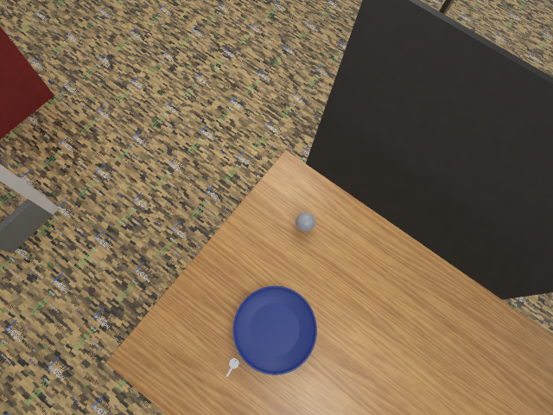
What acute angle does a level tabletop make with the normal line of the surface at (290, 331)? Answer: ~90°
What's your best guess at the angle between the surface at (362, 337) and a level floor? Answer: ~0°
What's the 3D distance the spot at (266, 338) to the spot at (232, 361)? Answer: ~4.6 inches
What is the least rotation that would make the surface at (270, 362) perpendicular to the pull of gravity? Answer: ~24°
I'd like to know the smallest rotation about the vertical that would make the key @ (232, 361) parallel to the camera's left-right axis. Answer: ~50°
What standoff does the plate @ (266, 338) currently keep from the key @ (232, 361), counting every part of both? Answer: ~1.0 inches
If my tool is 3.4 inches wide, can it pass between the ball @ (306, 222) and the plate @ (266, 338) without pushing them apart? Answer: Yes
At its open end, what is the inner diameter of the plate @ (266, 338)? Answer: ~9.6 inches
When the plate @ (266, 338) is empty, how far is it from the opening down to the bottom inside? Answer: ~1.0 inches
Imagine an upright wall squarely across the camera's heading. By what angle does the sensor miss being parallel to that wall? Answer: ~69°
